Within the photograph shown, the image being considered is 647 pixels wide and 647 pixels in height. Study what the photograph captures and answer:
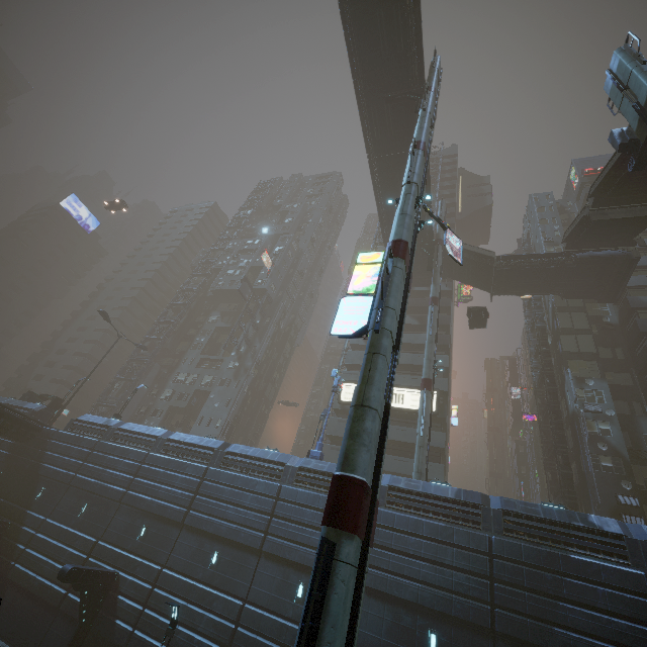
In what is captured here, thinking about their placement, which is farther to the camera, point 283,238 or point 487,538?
point 283,238

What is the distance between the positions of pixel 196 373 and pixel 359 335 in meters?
44.6

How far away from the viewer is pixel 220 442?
25.2m

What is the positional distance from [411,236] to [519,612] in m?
17.1

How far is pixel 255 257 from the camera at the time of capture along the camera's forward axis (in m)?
61.4

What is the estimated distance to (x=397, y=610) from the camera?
610 inches

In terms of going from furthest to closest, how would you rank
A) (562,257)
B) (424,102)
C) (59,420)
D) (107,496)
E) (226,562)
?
1. (59,420)
2. (562,257)
3. (107,496)
4. (424,102)
5. (226,562)

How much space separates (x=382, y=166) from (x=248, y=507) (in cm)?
3192

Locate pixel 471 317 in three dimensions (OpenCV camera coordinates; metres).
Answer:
(16.18, -0.61, 35.34)

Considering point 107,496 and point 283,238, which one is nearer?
point 107,496

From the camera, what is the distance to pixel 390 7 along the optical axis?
23.6 m

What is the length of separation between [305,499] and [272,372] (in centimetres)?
3474

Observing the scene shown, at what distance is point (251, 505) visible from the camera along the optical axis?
805 inches

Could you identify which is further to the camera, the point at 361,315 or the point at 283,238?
the point at 283,238

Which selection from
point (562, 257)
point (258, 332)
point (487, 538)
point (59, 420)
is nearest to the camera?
point (487, 538)

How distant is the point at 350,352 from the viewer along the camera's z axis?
40.7m

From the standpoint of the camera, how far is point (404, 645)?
14.7 meters

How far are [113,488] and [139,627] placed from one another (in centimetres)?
943

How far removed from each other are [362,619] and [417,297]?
36214 millimetres

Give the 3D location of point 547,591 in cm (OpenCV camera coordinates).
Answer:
(991, 1187, 1431)

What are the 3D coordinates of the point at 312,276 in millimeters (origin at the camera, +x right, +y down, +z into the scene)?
(-2213, -9800, 67438)

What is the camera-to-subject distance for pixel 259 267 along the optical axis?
2343 inches

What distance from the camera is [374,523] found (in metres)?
8.41
